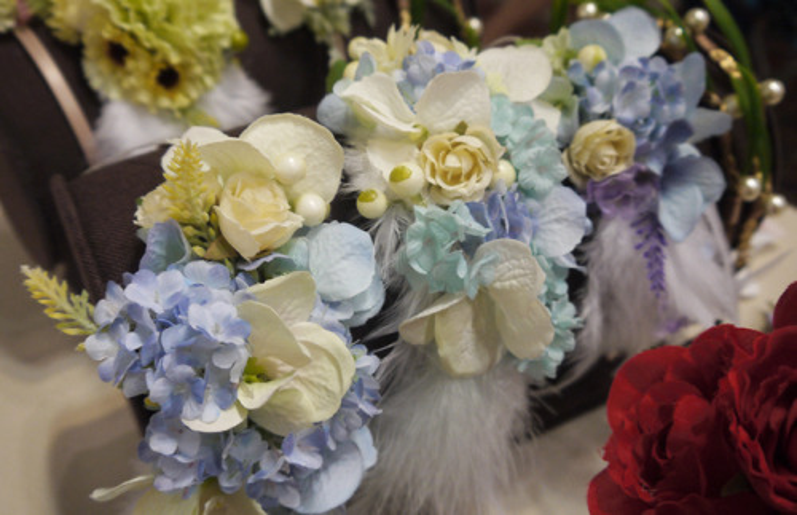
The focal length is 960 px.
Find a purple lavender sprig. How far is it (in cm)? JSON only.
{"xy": [652, 249], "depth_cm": 46.8}
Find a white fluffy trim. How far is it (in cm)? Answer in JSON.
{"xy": [633, 297], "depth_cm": 48.3}
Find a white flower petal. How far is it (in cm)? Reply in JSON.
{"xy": [518, 298], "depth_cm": 41.1}
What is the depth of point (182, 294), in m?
0.365
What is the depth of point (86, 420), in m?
0.508
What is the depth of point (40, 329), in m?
0.540
